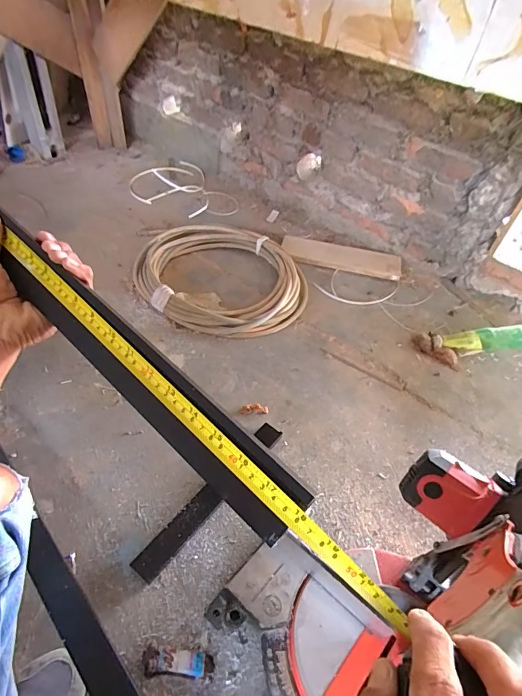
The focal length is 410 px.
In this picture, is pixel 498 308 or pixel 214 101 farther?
pixel 214 101

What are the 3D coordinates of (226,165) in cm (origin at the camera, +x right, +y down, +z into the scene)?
(-13.3, -63.6, 151.5)

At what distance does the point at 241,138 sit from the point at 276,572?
1.329 meters

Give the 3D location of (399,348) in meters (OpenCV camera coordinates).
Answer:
(0.341, 0.008, 1.056)

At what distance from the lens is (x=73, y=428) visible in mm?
785

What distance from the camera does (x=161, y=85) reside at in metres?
1.519

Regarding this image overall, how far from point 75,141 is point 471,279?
1.531 m

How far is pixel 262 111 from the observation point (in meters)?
1.327

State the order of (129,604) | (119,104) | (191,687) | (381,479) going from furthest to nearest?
(119,104) > (381,479) > (129,604) > (191,687)

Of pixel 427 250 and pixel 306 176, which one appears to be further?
pixel 306 176

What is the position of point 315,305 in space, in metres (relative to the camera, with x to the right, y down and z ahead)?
(0.141, -0.108, 1.137)

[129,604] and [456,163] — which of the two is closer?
[129,604]

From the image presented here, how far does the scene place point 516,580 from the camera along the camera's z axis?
323mm

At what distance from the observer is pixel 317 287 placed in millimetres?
1182

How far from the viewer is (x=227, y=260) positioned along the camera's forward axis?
1230 millimetres

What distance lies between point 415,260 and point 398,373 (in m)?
0.438

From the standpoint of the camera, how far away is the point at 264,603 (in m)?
0.560

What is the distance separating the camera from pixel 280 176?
1403 millimetres

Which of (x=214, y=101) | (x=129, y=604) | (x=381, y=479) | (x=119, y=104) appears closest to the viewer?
(x=129, y=604)

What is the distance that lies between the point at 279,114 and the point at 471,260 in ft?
2.274

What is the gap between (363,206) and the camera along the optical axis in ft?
4.203

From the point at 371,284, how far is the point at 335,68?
54.6 centimetres

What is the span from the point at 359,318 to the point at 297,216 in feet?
1.599
